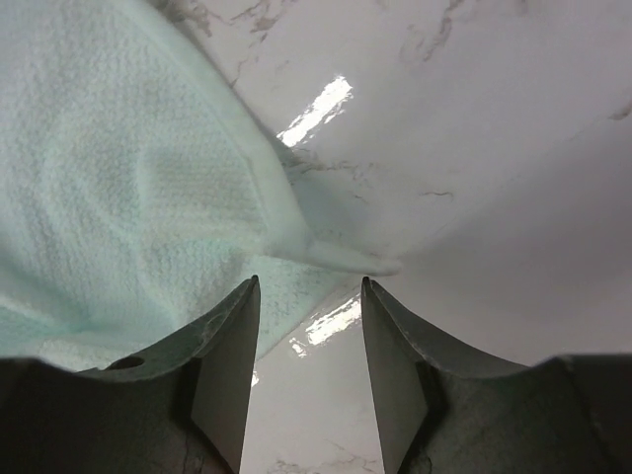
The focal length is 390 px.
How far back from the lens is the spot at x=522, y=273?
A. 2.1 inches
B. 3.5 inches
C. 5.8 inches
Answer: C.
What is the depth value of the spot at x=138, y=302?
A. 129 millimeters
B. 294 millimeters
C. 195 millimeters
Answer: C.
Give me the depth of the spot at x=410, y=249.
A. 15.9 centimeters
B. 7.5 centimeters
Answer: A.
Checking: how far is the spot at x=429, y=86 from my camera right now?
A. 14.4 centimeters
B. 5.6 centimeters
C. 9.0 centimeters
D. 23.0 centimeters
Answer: A.
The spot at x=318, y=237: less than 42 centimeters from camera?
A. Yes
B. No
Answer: A.
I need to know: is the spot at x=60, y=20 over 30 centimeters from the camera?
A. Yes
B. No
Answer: B.
